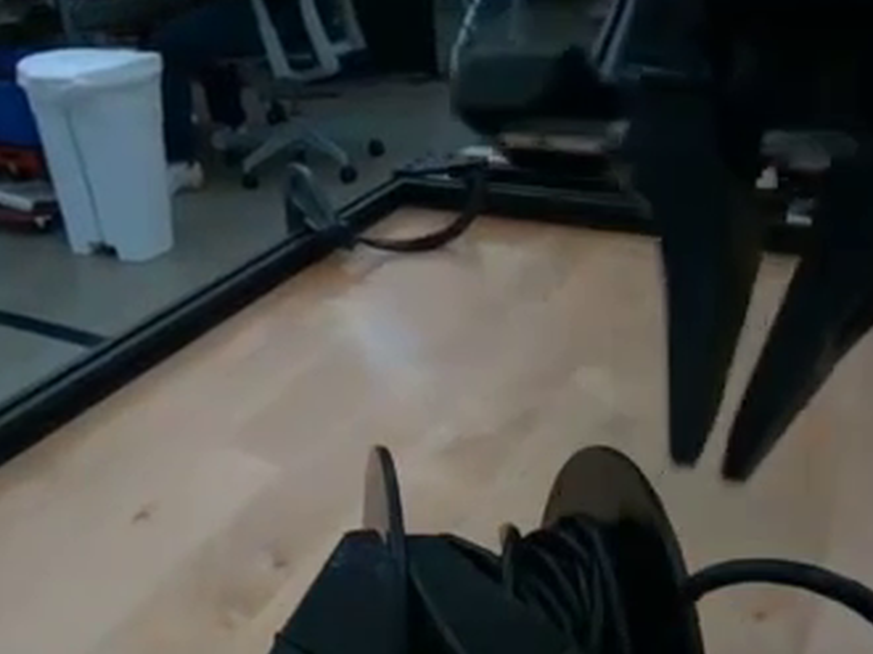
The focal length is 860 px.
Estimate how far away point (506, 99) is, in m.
0.22
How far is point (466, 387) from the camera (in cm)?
44.9
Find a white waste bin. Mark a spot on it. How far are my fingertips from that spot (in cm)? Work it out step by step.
Where the fingertips would meet: at (407, 577), depth ≈ 11.0 cm
White waste bin: at (91, 86), depth ≈ 257.0 cm
Ahead = object depth - fingertip depth = 257.0 - 11.0 = 246.0 cm
Right of the fingertips ≈ -72.4 cm
Down from the fingertips ≈ -104.8 cm
Distance = √(ahead² + right² + down²) = √(246.0² + (-72.4)² + (-104.8)²) = 277.0 cm
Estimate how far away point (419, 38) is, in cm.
461.0
